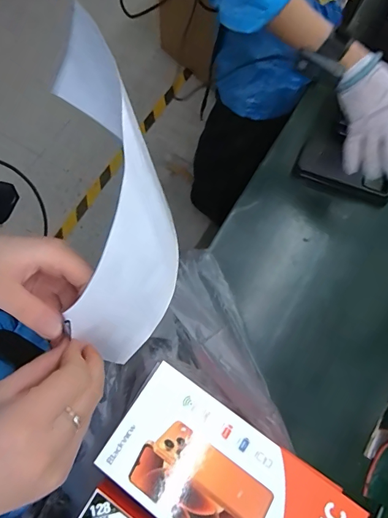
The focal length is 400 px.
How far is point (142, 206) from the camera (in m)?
0.271
